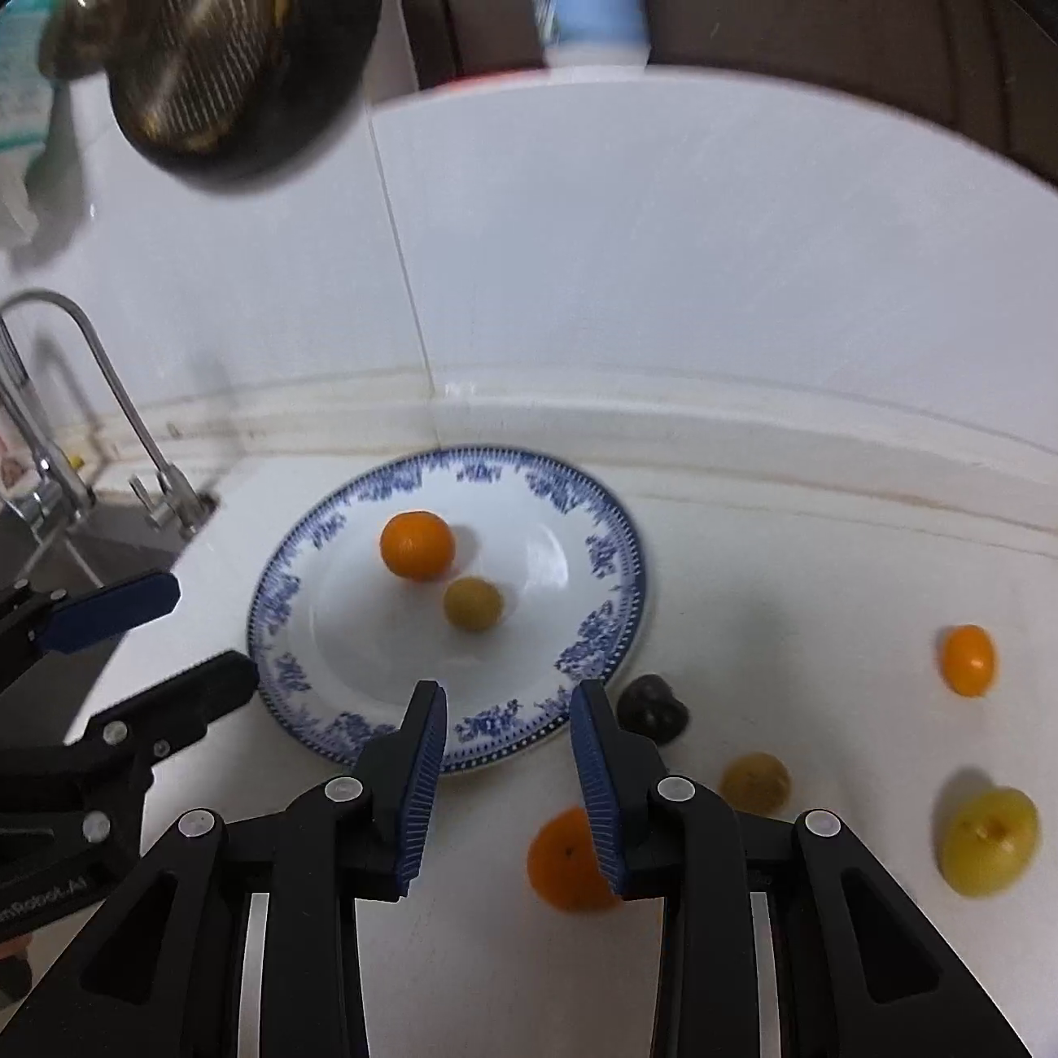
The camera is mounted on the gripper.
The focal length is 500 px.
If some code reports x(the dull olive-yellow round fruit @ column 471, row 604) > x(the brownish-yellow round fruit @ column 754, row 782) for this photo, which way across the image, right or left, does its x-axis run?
Left.
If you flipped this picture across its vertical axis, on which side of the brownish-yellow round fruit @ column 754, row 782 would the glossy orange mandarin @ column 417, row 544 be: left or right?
Right.
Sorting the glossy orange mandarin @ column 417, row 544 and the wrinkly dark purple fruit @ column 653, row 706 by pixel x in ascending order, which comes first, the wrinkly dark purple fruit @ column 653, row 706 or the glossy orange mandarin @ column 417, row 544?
The glossy orange mandarin.
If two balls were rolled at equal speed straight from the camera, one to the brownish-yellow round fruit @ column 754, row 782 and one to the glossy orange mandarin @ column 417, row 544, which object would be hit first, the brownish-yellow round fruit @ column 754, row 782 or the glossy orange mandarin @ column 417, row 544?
The brownish-yellow round fruit.
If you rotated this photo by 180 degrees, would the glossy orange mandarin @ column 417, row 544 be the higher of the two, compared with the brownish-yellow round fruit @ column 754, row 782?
No.
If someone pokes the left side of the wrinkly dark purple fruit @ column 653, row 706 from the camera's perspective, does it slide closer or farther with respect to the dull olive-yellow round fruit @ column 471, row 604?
Farther.
